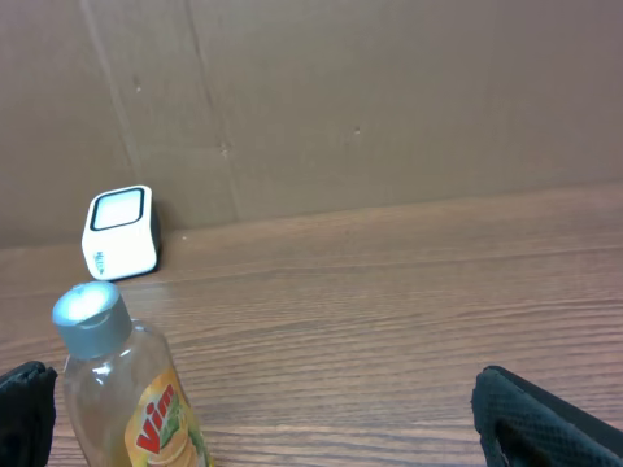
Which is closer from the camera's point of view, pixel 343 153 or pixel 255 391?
pixel 255 391

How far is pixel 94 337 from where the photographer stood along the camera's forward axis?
186 mm

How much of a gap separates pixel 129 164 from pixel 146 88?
0.120 m

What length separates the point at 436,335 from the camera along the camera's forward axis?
372 millimetres

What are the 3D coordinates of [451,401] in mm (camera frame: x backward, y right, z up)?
(-311, 99, -120)

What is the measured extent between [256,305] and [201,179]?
26.2cm

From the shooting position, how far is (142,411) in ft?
0.642

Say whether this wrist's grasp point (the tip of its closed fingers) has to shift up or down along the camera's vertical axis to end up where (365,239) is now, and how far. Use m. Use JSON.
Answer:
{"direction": "up", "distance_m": 0.027}

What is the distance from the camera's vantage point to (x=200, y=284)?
19.64 inches

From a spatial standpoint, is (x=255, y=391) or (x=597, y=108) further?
(x=597, y=108)

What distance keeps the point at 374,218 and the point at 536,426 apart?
0.524 m

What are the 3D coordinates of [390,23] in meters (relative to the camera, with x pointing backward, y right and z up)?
(-0.518, 0.094, 0.255)

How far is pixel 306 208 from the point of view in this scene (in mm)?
637

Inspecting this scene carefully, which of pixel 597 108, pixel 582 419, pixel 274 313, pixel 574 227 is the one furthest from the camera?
pixel 597 108

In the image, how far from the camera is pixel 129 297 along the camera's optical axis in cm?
49.6

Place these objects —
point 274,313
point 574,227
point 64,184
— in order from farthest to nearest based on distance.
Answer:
point 64,184, point 574,227, point 274,313

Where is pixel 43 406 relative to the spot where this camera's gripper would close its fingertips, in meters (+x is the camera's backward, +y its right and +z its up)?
(0.009, -0.049, -0.003)

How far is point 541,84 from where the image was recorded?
541mm

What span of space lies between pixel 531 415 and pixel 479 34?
0.541 metres

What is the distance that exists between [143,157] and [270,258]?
261 mm

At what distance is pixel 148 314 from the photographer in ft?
1.496

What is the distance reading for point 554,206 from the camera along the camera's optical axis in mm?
554

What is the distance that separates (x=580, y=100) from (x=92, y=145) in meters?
0.667

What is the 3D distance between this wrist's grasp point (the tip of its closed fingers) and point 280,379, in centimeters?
26.8

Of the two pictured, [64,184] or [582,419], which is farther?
[64,184]

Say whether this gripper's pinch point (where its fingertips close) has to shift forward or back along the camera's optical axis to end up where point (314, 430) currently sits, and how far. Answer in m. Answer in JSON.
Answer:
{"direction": "forward", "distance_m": 0.207}

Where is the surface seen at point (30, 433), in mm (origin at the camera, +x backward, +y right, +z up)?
(-81, -58, -41)
